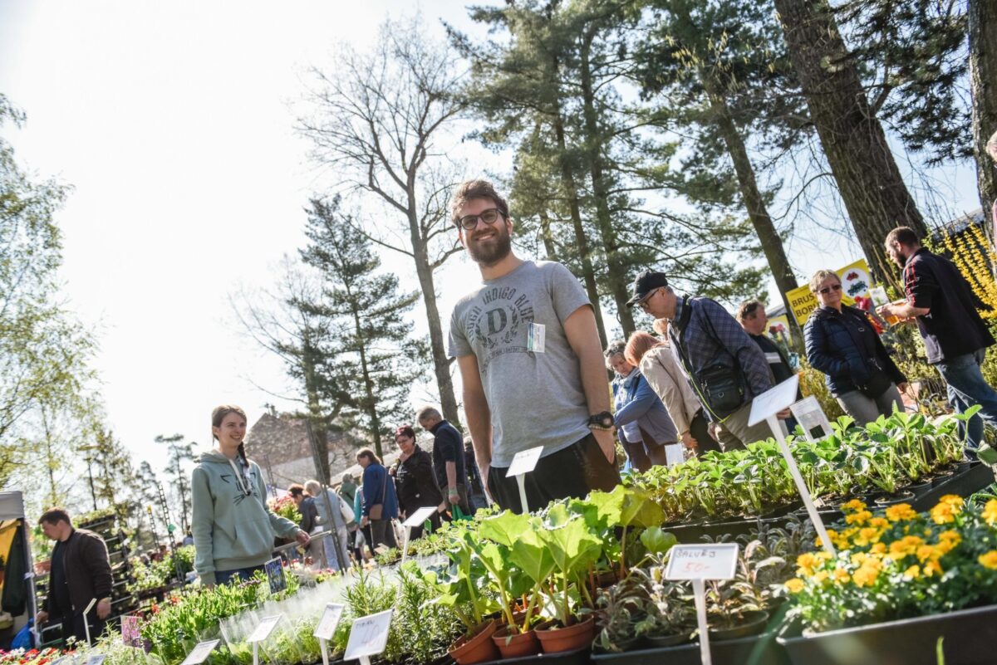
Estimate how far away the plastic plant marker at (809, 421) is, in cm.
179.8
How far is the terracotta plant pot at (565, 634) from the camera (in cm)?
138.2
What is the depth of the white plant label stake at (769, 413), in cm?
118.6
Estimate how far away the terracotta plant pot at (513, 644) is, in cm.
143.8
